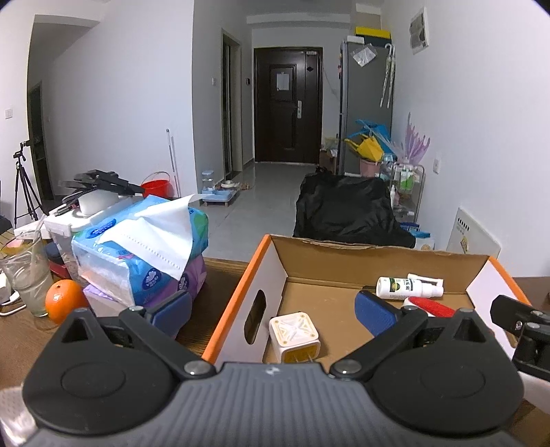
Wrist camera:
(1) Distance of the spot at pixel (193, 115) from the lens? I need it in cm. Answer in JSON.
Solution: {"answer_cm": 225.1}
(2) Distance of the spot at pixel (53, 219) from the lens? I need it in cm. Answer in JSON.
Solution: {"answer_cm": 25.1}
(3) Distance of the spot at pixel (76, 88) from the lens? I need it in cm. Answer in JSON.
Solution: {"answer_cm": 216.6}
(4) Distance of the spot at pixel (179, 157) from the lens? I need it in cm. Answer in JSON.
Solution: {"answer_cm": 243.9}
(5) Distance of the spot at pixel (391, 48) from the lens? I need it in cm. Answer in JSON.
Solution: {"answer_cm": 199.2}
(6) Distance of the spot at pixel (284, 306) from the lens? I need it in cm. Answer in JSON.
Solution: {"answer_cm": 30.9}
